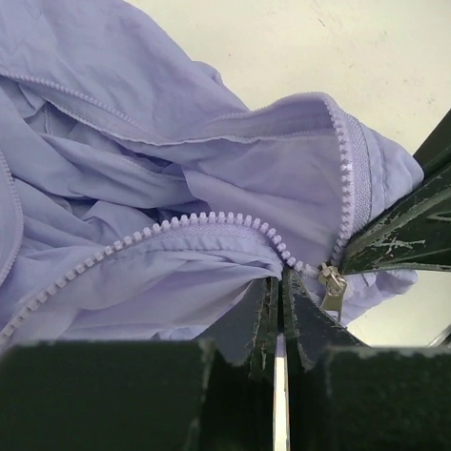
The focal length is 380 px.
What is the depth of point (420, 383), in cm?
3.2
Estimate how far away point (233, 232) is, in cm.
14.6
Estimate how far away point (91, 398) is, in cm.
3.1
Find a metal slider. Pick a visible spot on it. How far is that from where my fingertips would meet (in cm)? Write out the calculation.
Where the fingertips would meet: at (280, 278), depth ~ 14.9 cm
Metal slider: at (333, 287), depth ~ 13.6 cm
Forward = object depth - fingertip depth = 13.6 - 14.9 = -1.3 cm
Right of the fingertips ~ 1.9 cm
Down from the fingertips ~ 0.2 cm
Total distance = sqrt(forward**2 + right**2 + down**2) = sqrt((-1.3)**2 + 1.9**2 + 0.2**2) = 2.3 cm
